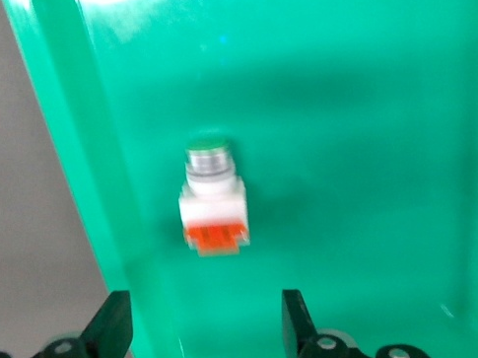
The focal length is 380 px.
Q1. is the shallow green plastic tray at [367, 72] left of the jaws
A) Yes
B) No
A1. B

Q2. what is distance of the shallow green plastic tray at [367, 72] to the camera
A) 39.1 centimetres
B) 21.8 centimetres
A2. B

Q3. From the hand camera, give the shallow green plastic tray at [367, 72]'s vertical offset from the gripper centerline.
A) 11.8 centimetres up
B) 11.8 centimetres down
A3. A

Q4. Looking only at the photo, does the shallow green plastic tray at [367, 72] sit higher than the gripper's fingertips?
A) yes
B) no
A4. A

